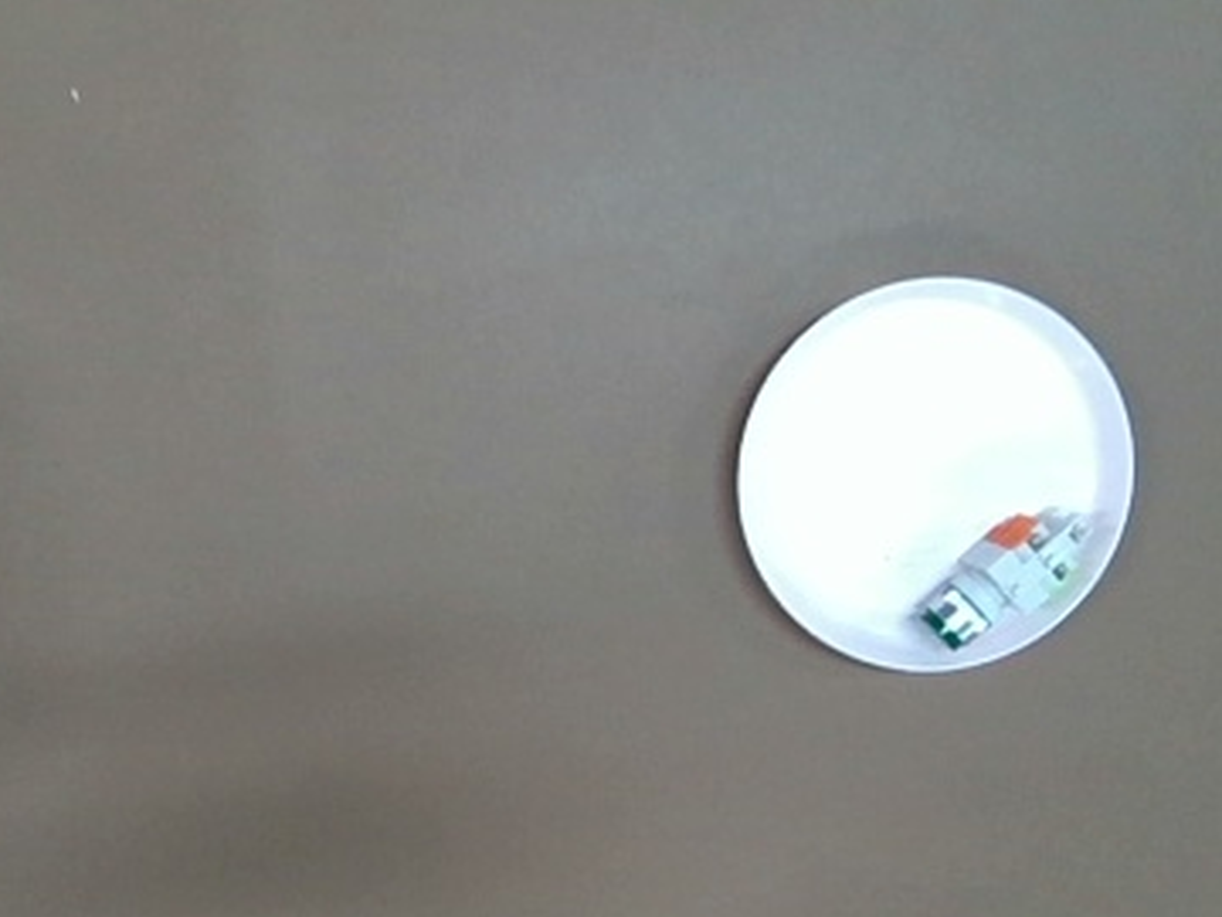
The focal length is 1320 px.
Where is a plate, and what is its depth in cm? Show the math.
Location: (941, 405)
Edges: (738, 475), (1132, 475)
Size in pixels = 1132 - 738 = 394 px
Actual size ≈ 18.6 cm
Distance = focal length × actual size / size in pixels = 1320 × 18.6 / 394 = 62.3 cm
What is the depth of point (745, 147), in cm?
61.2
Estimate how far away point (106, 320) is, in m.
0.63
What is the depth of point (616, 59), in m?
0.61
